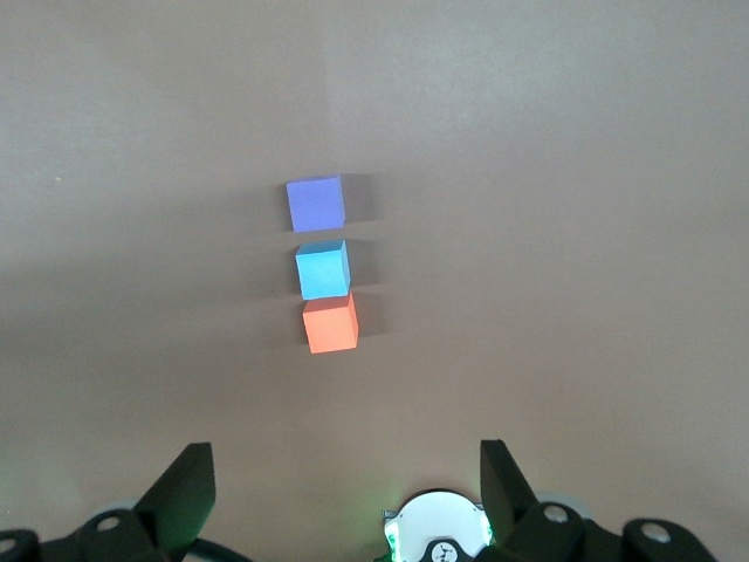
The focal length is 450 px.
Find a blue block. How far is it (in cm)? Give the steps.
Pixel: (321, 260)
Endpoints: (319, 241), (327, 296)
Size in the image = √((327 - 319)² + (296 - 241)²) = 56 px
Actual size ≈ 7.4 cm
Depth = focal length · actual size / size in the image = 450 · 7.4 / 56 = 59.5 cm
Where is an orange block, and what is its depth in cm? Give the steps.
Pixel: (331, 324)
Endpoints: (326, 298), (336, 350)
Size in the image = √((336 - 326)² + (350 - 298)²) = 53 px
Actual size ≈ 7.1 cm
Depth = focal length · actual size / size in the image = 450 · 7.1 / 53 = 60.3 cm
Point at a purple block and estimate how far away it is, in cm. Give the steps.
Pixel: (316, 198)
Endpoints: (290, 206), (343, 200)
Size in the image = √((343 - 290)² + (206 - 200)²) = 53 px
Actual size ≈ 6.5 cm
Depth = focal length · actual size / size in the image = 450 · 6.5 / 53 = 55.2 cm
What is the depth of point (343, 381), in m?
0.696
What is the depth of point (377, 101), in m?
0.563
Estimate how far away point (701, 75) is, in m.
0.548
